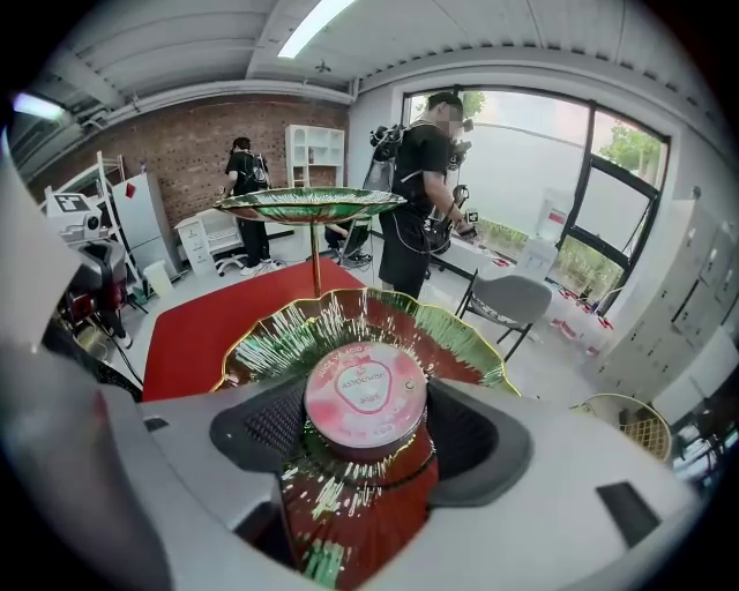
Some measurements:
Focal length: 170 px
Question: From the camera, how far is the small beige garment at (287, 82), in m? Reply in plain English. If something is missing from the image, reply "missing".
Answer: missing

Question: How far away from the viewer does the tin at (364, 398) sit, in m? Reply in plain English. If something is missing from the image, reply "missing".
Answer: Around 0.08 m.

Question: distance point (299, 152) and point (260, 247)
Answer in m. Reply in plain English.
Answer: Estimated: 1.75 m.

